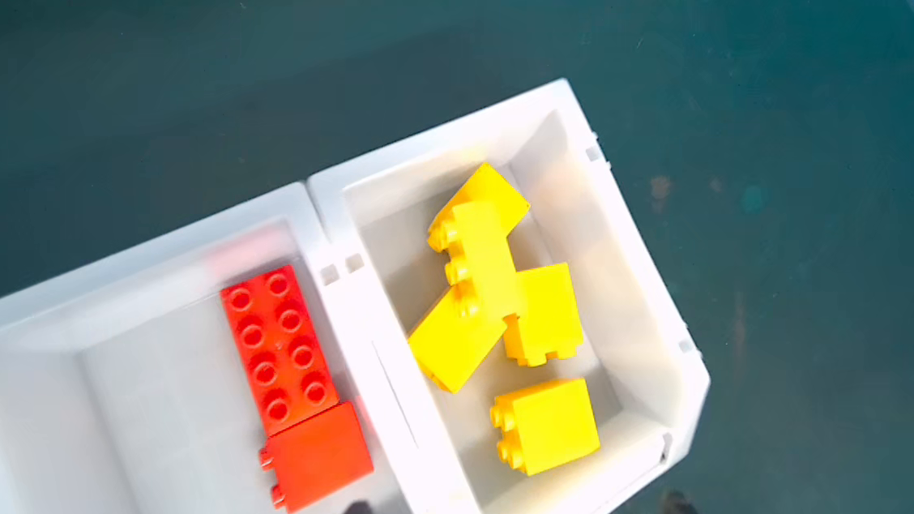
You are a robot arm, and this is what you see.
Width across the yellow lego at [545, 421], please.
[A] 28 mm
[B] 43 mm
[B] 43 mm
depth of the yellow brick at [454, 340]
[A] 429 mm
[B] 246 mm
[B] 246 mm
